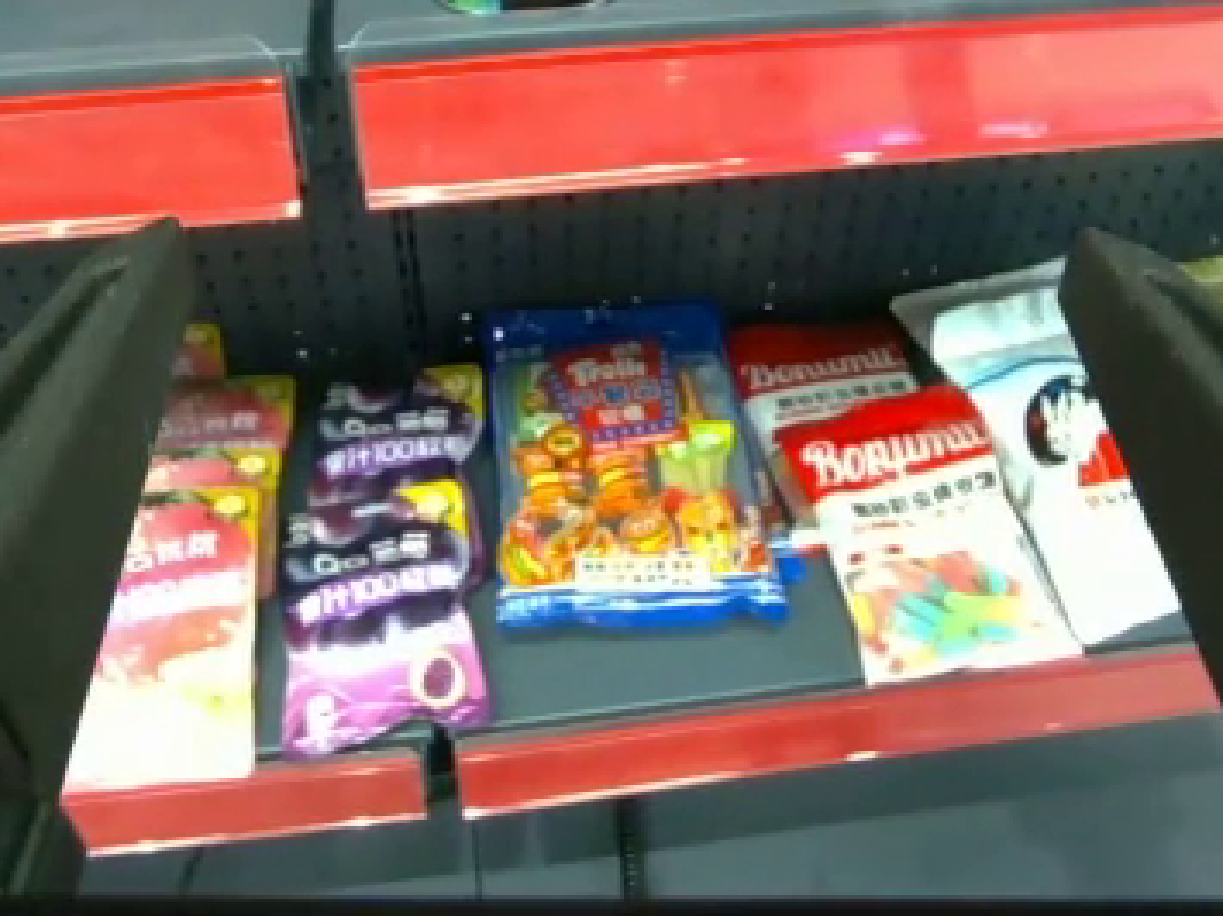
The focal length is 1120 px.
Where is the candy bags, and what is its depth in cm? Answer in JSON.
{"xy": [635, 466], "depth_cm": 68.1}
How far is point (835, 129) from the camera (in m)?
0.325
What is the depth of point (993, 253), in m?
0.818
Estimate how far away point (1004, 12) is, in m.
0.320
